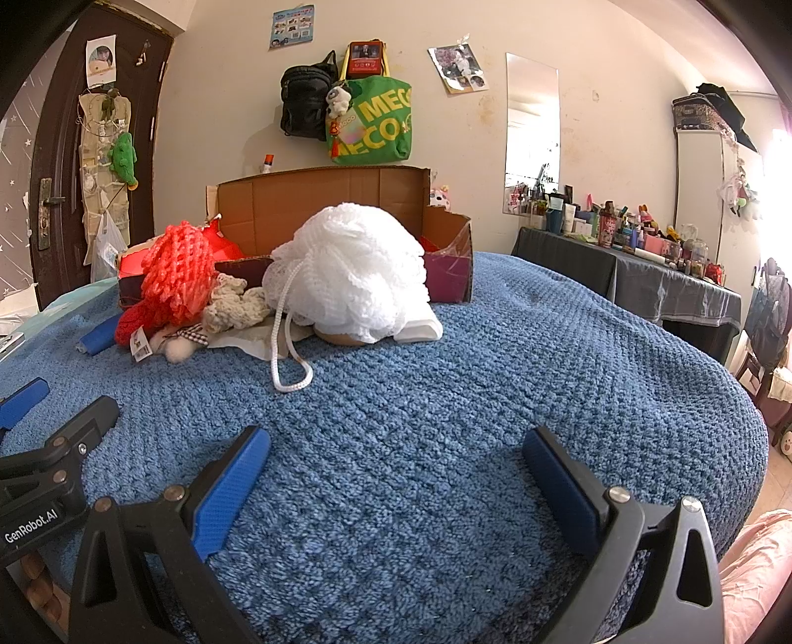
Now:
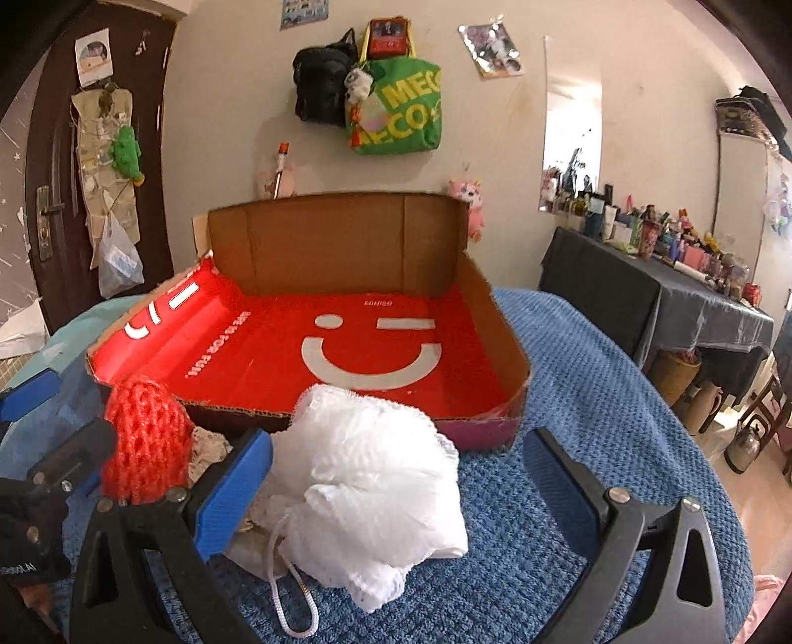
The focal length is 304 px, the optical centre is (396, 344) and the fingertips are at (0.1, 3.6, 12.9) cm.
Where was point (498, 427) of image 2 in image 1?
[454, 265]
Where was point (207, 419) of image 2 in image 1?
[228, 271]
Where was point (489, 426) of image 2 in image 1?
[447, 263]
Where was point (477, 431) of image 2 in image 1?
[439, 268]
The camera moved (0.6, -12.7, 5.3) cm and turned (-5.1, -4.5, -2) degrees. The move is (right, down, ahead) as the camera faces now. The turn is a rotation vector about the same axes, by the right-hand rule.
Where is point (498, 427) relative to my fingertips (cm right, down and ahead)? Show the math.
In image 1: (454, 265)
Lens distortion: small
Corrected for the turn = (454, 265) rotated by (5.1, 4.5, 2) degrees = (485, 236)
Parallax in y = 236 − 427 = -191 px
Pixels from centre = 236 − 344 = -108 px
Depth = (focal length × move down − pixels from centre × move ahead) ÷ parallax = (304 × (-12.7) − (-108) × 5.3) ÷ (-191) = (-3860.8 − (-572.4)) ÷ (-191) = -3288.4 ÷ (-191) = 17.2 cm
Right of the camera ≈ 6.2 cm
Down from the camera ≈ 5.0 cm
From the fingertips = (right, down, depth) − fingertips = (6.2, 5.0, 17.2) − (0.1, 3.6, 12.9) = (6.1, 1.4, 4.3) cm
Between the fingers? no
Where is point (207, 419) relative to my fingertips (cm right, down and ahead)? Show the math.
In image 1: (228, 271)
Lens distortion: too large to triangulate
Estimated depth ≈ 16.9 cm
Right of the camera ≈ -12.6 cm
Down from the camera ≈ 5.0 cm
From the fingertips = (right, down, depth) − fingertips = (-12.6, 5.0, 16.9) − (0.1, 3.6, 12.9) = (-12.7, 1.4, 4.0) cm
Between the fingers? no
